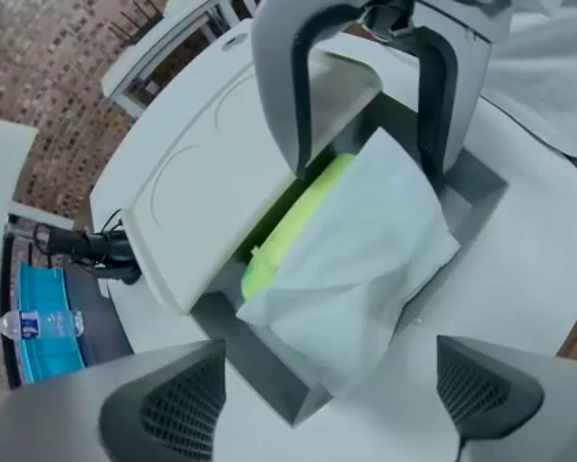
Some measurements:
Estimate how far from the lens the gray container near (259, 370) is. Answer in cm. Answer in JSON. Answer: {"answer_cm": 15.1}
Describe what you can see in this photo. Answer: An open gray box with a white lid sits on a white table, holding a yellow-green item partly covered by a white cloth or sheet of paper. Gripper fingers reach in from the top and bottom of the view. Off to the left are a blue bin, a clear plastic bottle and a brick-patterned floor.
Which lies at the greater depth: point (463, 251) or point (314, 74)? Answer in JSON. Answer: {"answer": "point (314, 74)"}
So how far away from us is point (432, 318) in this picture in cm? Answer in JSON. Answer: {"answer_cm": 14.5}
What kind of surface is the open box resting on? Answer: It is resting on a smooth white tabletop.
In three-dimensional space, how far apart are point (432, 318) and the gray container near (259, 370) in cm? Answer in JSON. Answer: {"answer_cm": 15.5}
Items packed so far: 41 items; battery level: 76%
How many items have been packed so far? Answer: 41 items
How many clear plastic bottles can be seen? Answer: One
